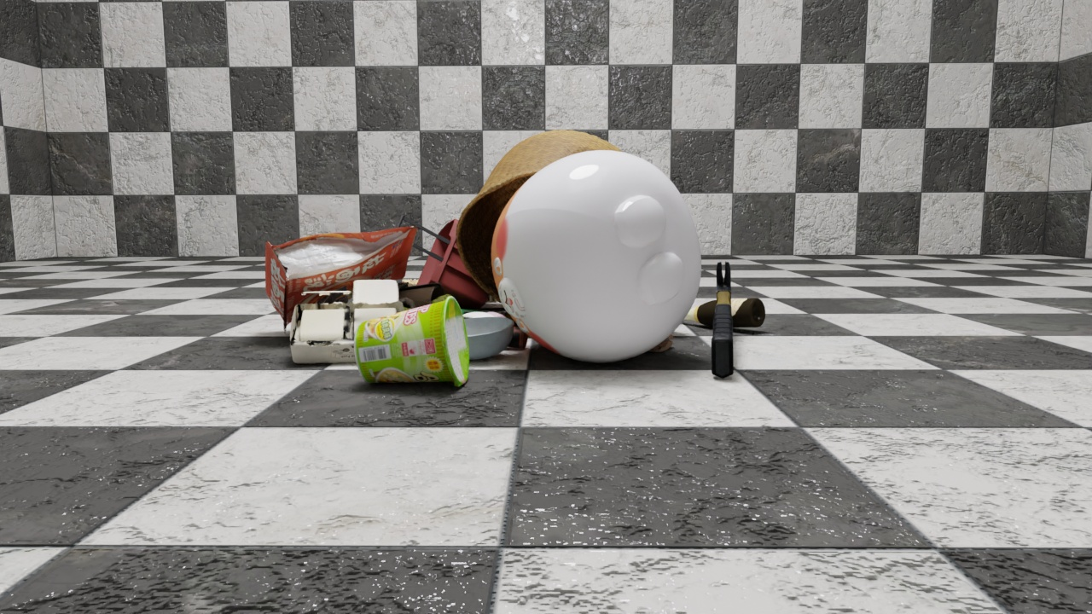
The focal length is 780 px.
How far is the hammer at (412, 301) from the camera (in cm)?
110.9
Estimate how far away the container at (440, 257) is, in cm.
140.9
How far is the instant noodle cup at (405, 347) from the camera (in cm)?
86.8
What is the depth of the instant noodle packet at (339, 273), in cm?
120.7
